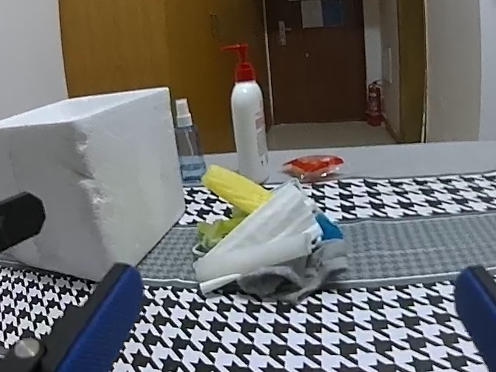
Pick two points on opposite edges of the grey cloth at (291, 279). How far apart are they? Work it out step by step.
Physical span ~ 8.5 cm
Edge pixels: (253, 295), (348, 256)
Apparent span = sqrt((348 - 253)**2 + (295 - 256)**2) = 103 px
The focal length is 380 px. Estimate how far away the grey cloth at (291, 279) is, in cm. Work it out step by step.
Depth = focal length * physical span / apparent span = 380 * 8.5 / 103 = 31.4 cm
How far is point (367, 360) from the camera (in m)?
0.223
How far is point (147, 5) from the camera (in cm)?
142.9
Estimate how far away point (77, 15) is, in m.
1.452
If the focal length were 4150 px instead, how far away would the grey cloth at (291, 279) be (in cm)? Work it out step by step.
Depth = focal length * physical span / apparent span = 4150 * 8.5 / 103 = 342.5 cm
